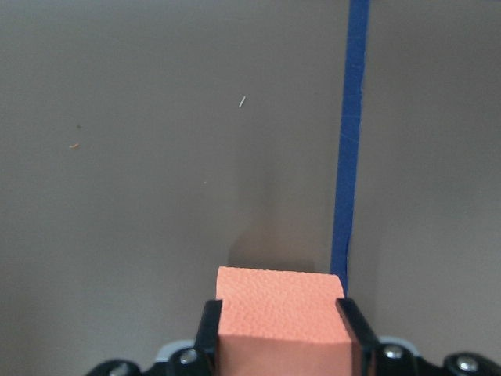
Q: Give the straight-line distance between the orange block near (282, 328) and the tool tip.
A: About 1.2 inches
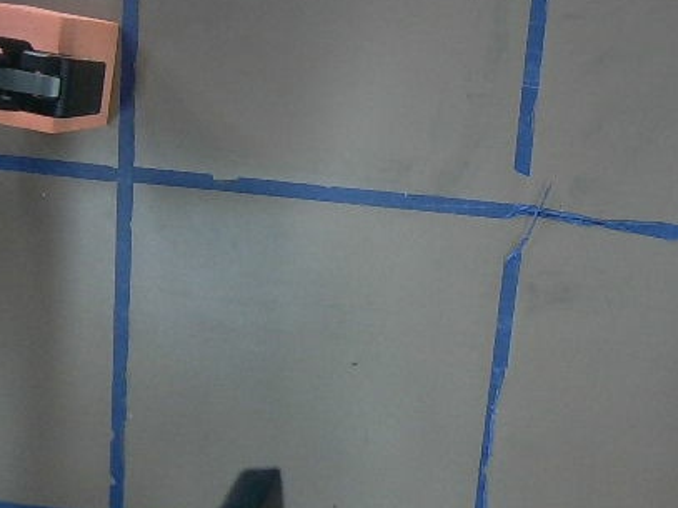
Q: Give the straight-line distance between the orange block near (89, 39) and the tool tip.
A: About 14.9 inches
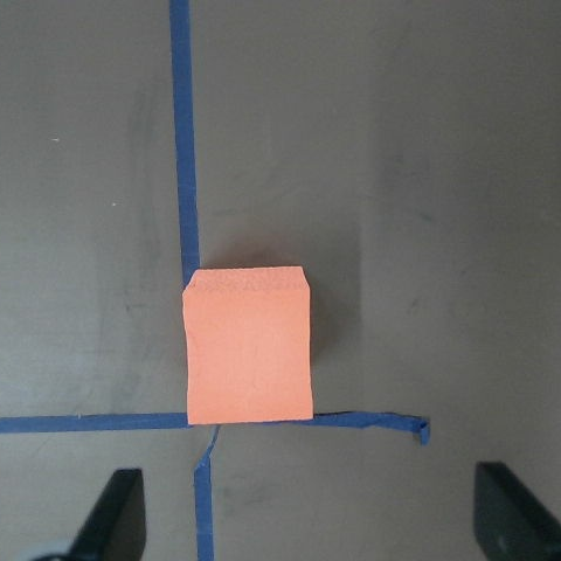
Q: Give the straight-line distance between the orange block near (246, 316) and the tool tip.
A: About 3.9 inches
